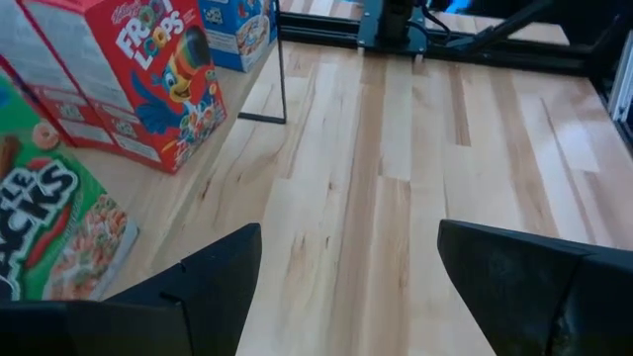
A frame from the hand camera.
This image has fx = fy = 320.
Operator: What is the fingertip distance to the red box at pixel (30,57)?
Options: 339 millimeters | 121 millimeters | 203 millimeters | 566 millimeters
Robot: 203 millimeters
